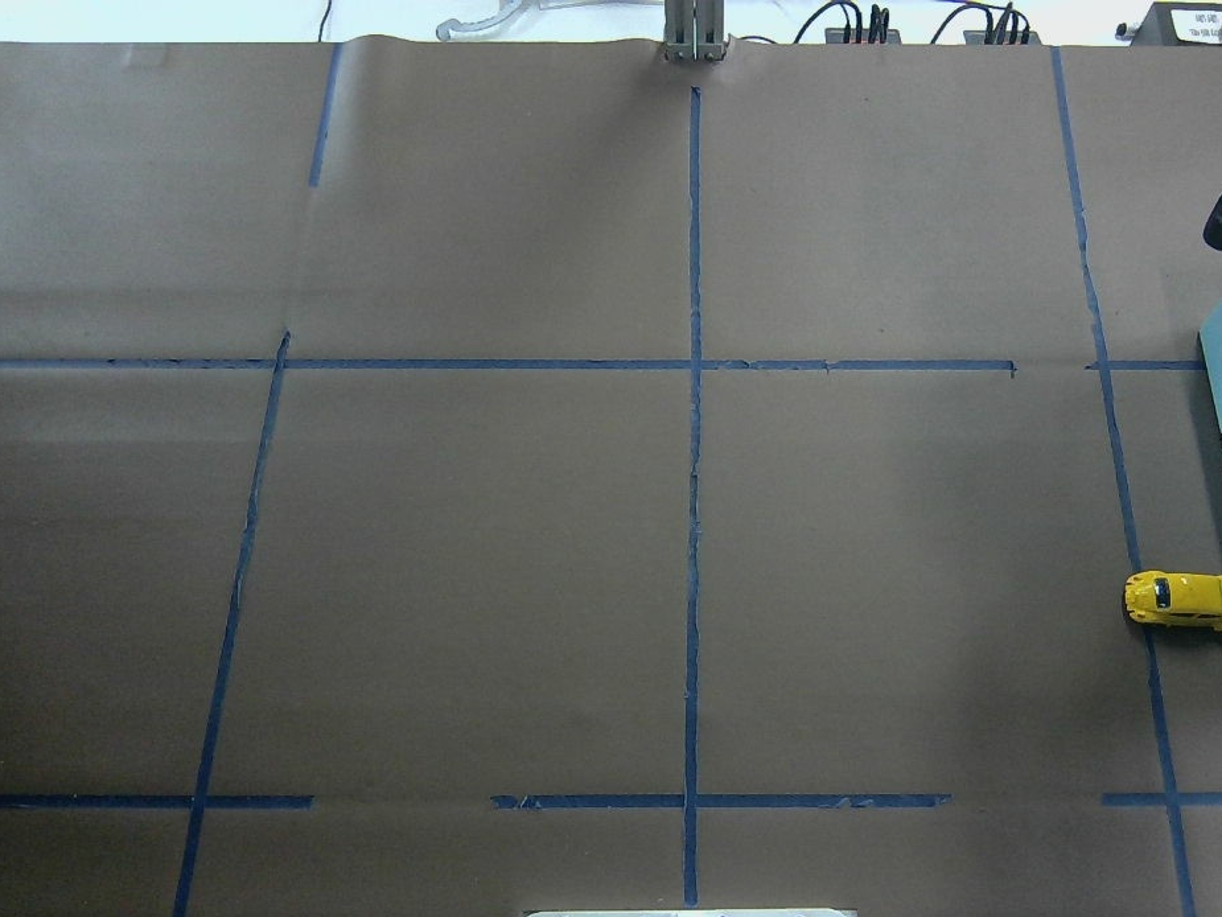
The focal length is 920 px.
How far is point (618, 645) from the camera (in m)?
0.800
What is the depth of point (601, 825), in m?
0.750
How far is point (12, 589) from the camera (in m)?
0.816
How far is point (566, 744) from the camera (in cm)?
77.0
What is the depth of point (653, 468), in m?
0.860
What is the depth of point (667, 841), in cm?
74.0
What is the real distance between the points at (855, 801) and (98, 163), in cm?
99.4
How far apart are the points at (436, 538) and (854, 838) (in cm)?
44.2
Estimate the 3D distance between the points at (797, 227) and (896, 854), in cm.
60.2
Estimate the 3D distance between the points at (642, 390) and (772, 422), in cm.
12.8
